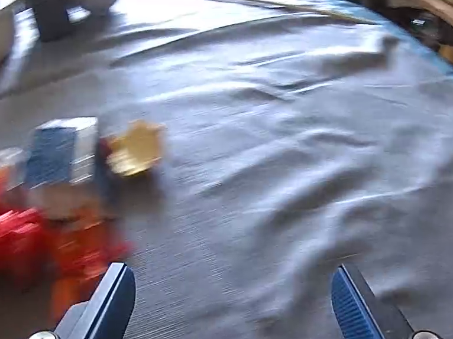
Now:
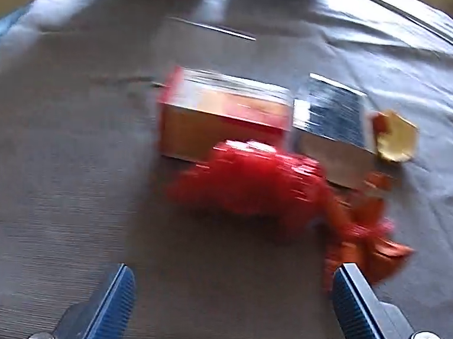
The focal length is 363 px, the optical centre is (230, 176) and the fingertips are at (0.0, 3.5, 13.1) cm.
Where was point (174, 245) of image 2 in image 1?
out of view
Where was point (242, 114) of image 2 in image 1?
out of view
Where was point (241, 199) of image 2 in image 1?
out of view
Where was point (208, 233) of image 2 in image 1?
out of view
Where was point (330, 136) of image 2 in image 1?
[36, 184]
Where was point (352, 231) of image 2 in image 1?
[75, 263]
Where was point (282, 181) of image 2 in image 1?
out of view
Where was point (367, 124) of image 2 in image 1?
[85, 154]
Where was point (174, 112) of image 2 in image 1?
out of view
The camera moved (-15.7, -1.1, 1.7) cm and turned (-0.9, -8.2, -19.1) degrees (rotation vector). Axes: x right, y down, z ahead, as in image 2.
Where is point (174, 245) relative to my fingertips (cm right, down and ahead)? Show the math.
In image 1: out of view, so can't triangulate
Estimated depth ≈ 20.7 cm
Right of the camera ≈ -3.2 cm
Down from the camera ≈ 4.1 cm
Offset = (right, down, depth) − fingertips = (-3.2, 4.1, 20.7) − (0.0, 3.5, 13.1) = (-3.2, 0.6, 7.6) cm
Between the fingers? no
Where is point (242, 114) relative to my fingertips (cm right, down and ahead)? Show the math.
In image 1: out of view, so can't triangulate
Estimated depth ≈ 22.0 cm
Right of the camera = (x − centre x) × depth / focal length = (242 − 230) × 22.0 / 363 = 0.7 cm
Down from the camera = (y − centre y) × depth / focal length = (114 − 176) × 22.0 / 363 = -3.8 cm
Offset = (right, down, depth) − fingertips = (0.7, -3.8, 22.0) − (0.0, 3.5, 13.1) = (0.7, -7.3, 8.9) cm
Between the fingers? no
